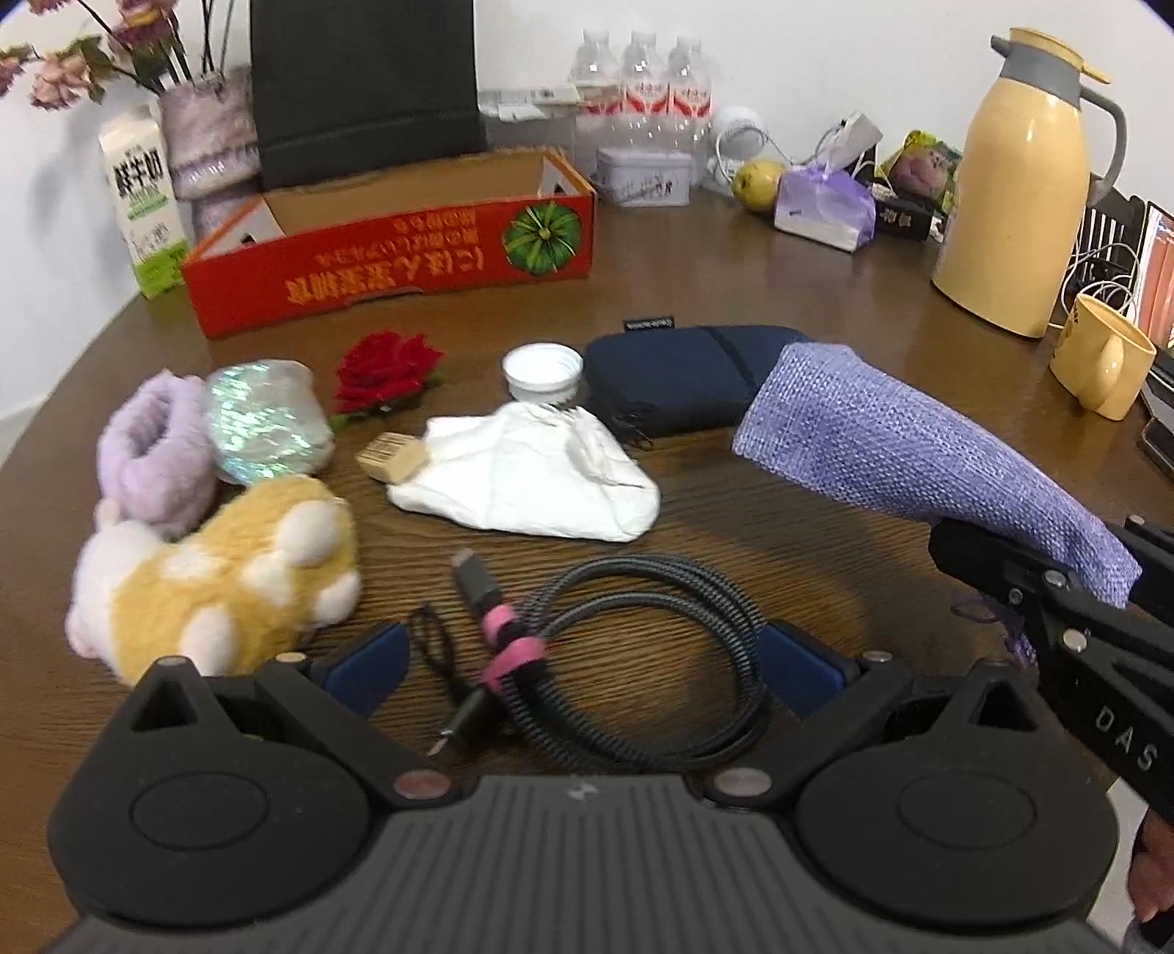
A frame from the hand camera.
- Would nudging the camera leftward bring the yellow-and-white plush toy closer to the middle of the view?
- yes
- Which would survive longer if the image were gradually cropped from the right: the yellow-and-white plush toy or the pouch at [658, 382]?
- the yellow-and-white plush toy
- If two balls were rolled at equal speed straight from the camera, one to the yellow-and-white plush toy and one to the pouch, which object would be hit first, the yellow-and-white plush toy or the pouch?
- the yellow-and-white plush toy
- Adding atmospheric haze in post, where far objects fade toward gray, which of the pouch or the yellow-and-white plush toy would fade more toward gray?
- the pouch
